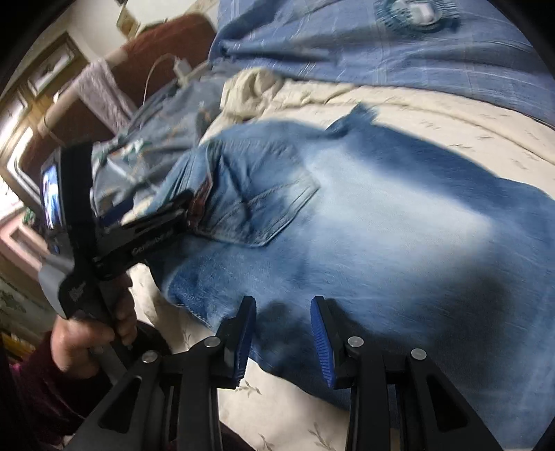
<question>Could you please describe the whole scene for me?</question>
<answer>A pair of faded blue jeans lies crumpled on a cream floral fabric, with more denim behind it. At the left, a hand holds a black device, and two dark gripper fingers reach in from the bottom edge.</answer>
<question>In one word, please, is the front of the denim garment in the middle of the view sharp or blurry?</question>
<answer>Sharp</answer>
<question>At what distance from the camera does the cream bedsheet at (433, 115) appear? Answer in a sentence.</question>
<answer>The cream bedsheet at (433, 115) lies at roughly 175 mm from the camera.</answer>
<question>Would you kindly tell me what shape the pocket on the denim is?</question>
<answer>It is roughly five-sided, with a pointed bottom edge.</answer>
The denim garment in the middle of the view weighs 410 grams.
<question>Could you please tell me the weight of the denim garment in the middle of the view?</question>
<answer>410 grams</answer>
